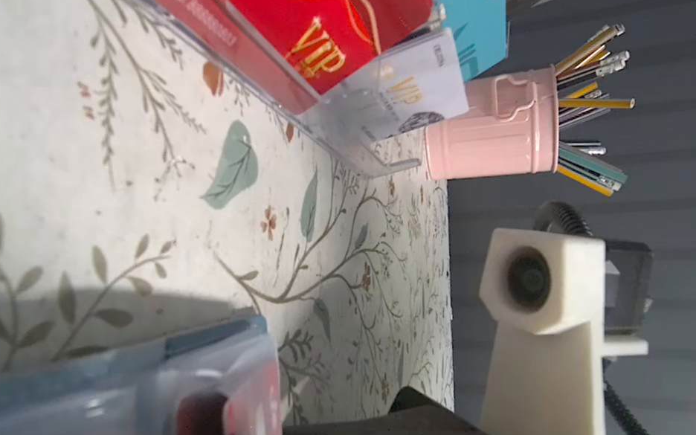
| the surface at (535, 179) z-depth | 28.0 in. |
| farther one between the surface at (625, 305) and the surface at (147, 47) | The surface at (625, 305). |
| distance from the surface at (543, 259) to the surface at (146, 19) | 5.7 in. |
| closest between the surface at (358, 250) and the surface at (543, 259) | The surface at (543, 259). |
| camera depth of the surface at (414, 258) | 16.8 in. |
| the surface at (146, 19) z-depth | 4.3 in. |
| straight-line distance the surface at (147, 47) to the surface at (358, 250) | 6.9 in. |
